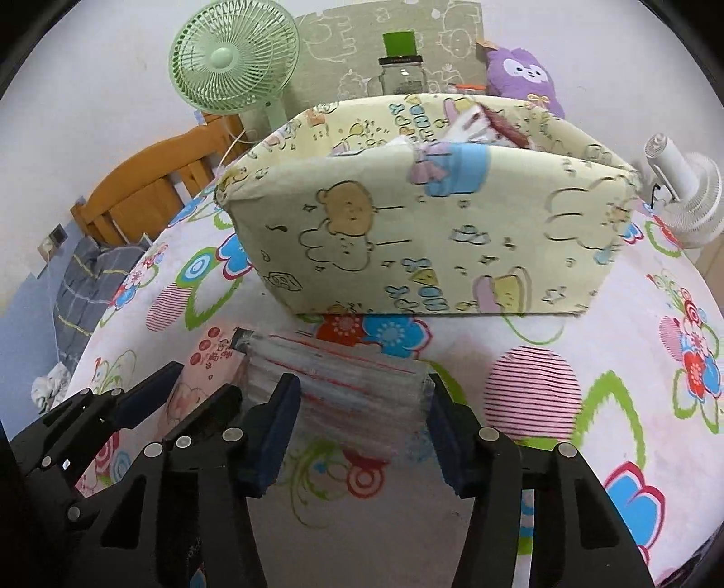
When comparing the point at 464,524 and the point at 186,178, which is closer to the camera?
the point at 464,524

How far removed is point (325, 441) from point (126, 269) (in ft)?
2.970

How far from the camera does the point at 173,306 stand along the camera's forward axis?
0.215 meters

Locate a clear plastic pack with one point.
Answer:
(358, 385)

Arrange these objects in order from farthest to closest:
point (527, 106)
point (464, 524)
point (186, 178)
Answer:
point (186, 178), point (527, 106), point (464, 524)

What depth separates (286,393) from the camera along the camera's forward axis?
0.100m

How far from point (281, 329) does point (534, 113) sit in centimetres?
25.1

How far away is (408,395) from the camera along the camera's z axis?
109 millimetres

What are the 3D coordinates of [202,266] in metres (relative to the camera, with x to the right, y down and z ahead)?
(-0.157, -0.043, 0.243)

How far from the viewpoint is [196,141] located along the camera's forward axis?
1.671 ft

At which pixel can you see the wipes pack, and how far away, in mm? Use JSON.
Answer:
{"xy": [204, 362], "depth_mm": 140}

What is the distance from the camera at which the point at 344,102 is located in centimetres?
18.3

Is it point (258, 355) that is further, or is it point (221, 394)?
point (258, 355)

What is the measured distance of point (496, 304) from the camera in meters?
0.135

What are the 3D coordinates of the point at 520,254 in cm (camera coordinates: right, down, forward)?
(7.0, -2.4, 10.6)

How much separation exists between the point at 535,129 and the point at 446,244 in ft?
0.505

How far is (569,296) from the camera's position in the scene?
4.72 inches

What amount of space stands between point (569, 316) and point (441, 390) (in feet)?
0.354

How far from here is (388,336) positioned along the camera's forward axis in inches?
6.13

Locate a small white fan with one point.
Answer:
[688, 199]

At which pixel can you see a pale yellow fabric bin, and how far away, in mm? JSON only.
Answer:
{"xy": [430, 235], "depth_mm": 108}
